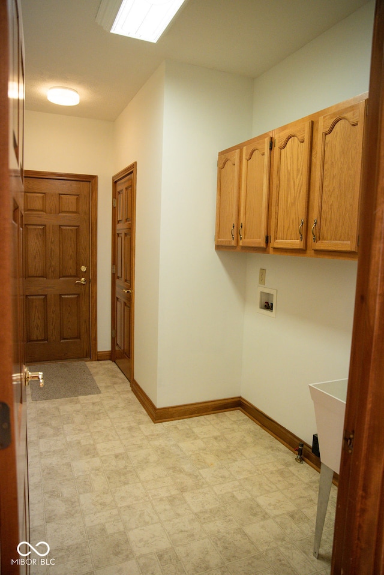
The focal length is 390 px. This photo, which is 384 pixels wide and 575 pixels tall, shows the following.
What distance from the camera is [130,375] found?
3.91 metres

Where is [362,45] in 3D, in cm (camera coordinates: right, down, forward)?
(95, -134, 219)

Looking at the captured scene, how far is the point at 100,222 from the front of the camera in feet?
15.4

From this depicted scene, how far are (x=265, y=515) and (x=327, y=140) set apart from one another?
6.62ft

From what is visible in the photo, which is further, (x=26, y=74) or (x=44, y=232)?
(x=44, y=232)

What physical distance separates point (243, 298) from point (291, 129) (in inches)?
60.3

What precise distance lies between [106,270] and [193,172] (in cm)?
208

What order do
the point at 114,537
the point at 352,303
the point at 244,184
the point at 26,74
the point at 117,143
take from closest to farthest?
the point at 114,537
the point at 352,303
the point at 244,184
the point at 26,74
the point at 117,143

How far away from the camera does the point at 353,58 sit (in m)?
2.25

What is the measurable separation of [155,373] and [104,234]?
2.16 m

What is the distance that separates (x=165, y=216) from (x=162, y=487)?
189 cm

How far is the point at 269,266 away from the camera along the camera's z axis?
3.09 m

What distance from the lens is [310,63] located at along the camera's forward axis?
260 centimetres

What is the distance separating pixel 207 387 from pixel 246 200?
1604 millimetres

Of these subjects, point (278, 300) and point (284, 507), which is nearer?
point (284, 507)

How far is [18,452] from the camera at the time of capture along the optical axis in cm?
89

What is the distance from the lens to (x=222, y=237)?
311 centimetres

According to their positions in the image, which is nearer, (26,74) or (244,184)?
(244,184)

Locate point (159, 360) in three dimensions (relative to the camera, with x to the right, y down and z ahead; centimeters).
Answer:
(-26, 58, 316)

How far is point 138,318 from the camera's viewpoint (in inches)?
143

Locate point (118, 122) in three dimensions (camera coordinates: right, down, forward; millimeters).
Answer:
(-819, -1839, 4398)

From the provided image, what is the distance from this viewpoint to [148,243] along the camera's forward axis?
3.35 meters

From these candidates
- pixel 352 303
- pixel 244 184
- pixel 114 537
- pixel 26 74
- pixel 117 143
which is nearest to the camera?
pixel 114 537
